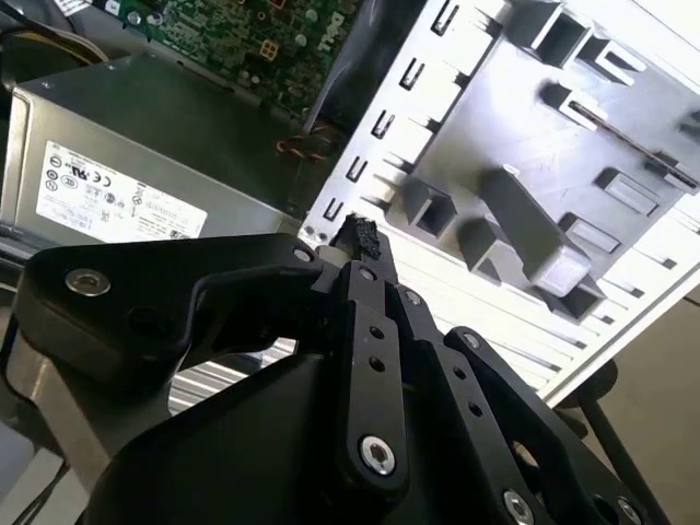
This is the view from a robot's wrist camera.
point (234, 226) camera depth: 221 mm
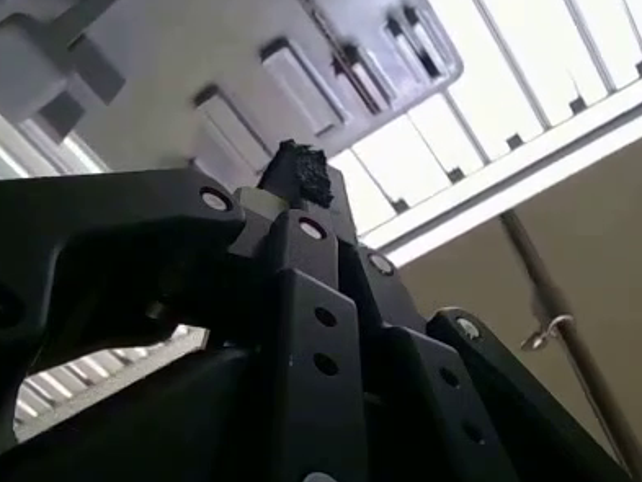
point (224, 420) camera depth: 76 mm
